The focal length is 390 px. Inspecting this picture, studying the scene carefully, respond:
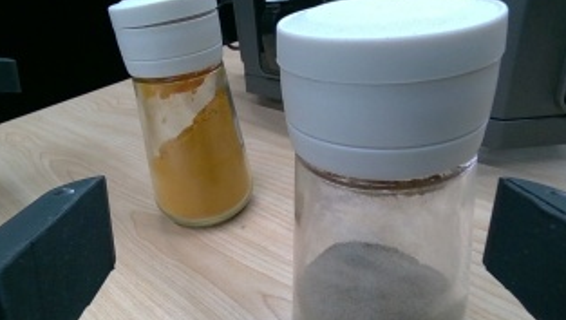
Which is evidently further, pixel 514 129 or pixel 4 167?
pixel 4 167

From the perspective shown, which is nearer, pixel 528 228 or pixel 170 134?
pixel 528 228

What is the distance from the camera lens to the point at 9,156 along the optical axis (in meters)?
0.368

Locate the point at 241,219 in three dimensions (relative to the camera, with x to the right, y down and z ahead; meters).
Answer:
(-0.025, 0.036, 0.239)

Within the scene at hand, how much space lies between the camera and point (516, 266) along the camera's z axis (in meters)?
0.087

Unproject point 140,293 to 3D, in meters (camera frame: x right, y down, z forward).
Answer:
(-0.071, 0.066, 0.191)

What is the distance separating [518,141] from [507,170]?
0.064 feet

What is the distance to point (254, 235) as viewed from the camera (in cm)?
22.4

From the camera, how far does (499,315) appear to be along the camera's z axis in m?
0.162

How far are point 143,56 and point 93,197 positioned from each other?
108mm

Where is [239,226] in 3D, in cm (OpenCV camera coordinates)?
(-2.6, 4.0, 23.2)

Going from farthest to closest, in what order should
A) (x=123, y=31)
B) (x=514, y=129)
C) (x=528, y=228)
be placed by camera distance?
(x=514, y=129), (x=123, y=31), (x=528, y=228)

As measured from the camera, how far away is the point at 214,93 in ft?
0.642

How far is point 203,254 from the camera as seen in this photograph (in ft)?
0.699

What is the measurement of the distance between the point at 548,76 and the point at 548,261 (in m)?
0.195

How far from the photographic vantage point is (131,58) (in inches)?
7.01

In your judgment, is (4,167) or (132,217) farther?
(4,167)

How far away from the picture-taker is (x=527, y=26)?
218 mm

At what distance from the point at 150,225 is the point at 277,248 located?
0.281 ft

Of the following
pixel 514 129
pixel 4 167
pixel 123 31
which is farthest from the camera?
pixel 4 167

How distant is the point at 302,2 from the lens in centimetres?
30.3

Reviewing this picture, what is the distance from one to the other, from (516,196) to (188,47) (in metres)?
0.142
